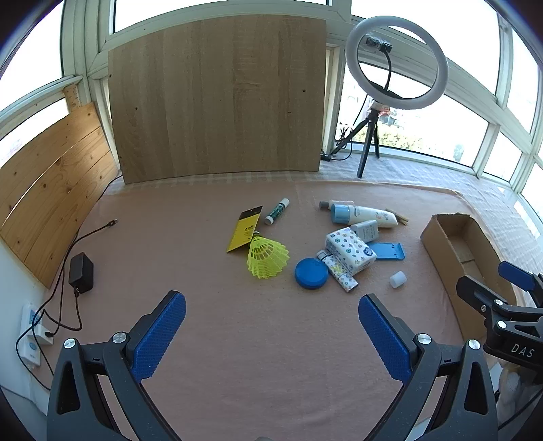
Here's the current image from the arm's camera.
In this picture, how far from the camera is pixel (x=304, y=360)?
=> 0.23 metres.
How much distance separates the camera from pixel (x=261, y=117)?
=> 0.43 metres.
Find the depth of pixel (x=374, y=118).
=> 0.46 metres.
